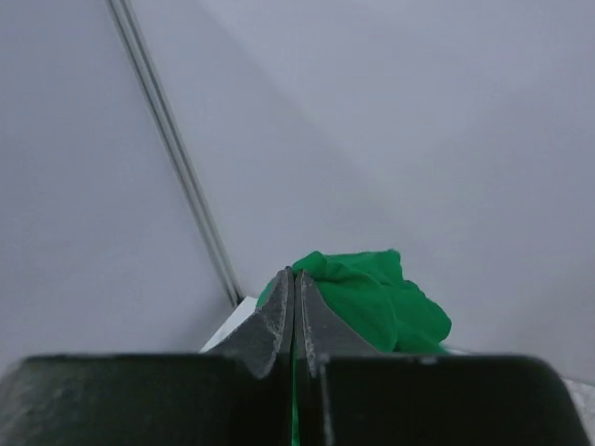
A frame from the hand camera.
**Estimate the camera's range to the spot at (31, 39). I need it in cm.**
Around 61 cm

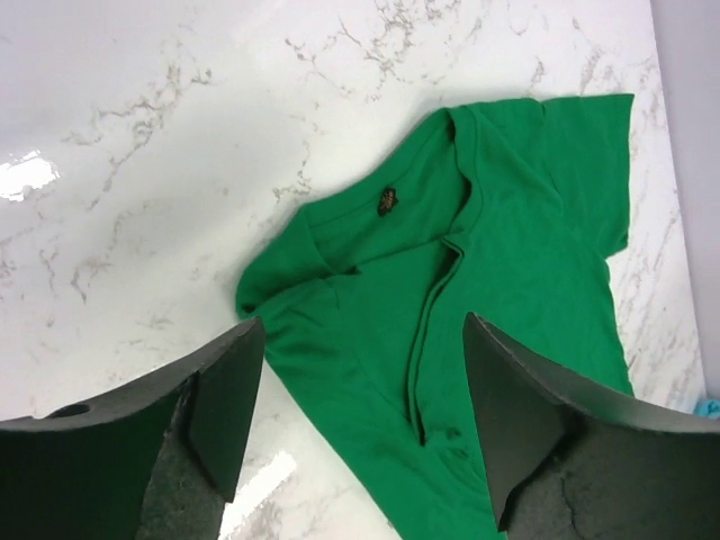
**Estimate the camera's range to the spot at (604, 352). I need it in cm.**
Around 51 cm

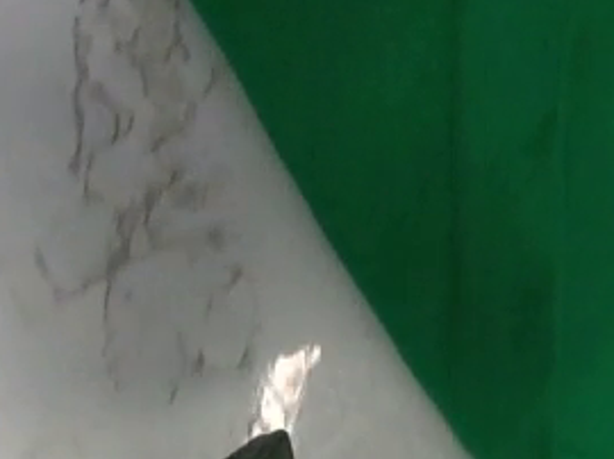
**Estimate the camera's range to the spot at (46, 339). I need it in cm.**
Around 15 cm

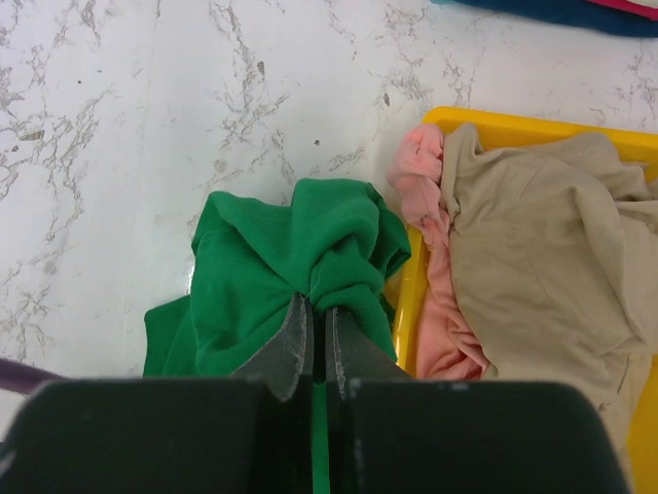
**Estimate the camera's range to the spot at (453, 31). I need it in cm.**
Around 39 cm

